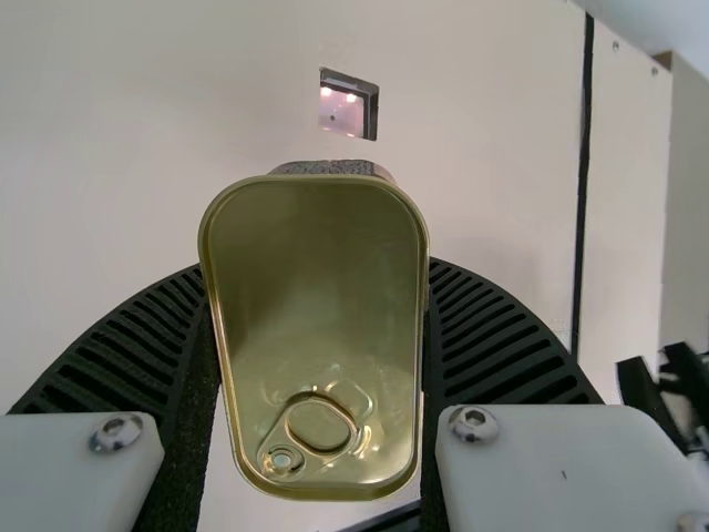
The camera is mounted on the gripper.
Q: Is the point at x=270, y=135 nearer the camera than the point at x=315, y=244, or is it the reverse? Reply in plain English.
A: I'd say the point at x=315, y=244.
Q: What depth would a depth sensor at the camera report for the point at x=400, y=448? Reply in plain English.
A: 11.8 cm or so.
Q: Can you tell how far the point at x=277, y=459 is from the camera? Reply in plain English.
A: The camera is 11.9 cm from the point at x=277, y=459.
